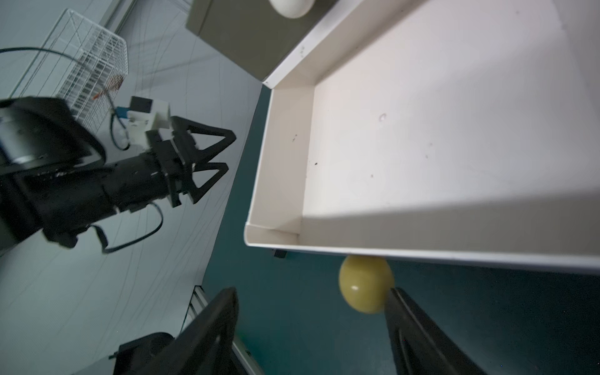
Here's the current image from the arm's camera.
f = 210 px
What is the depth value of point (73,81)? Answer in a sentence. The range from the camera to point (73,81) is 43.8 cm.
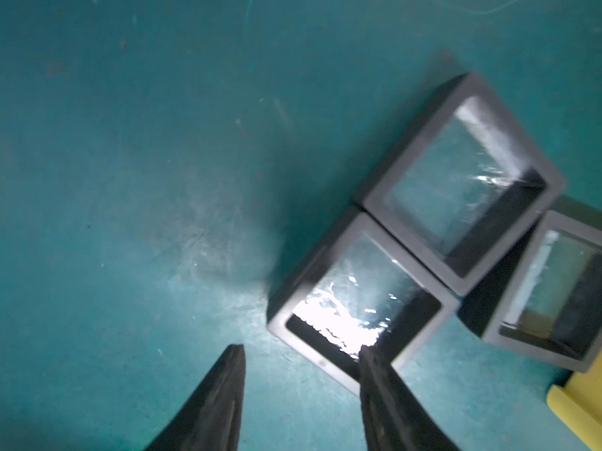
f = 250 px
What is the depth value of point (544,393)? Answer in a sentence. The range from the camera to point (544,393) is 16.3 cm.
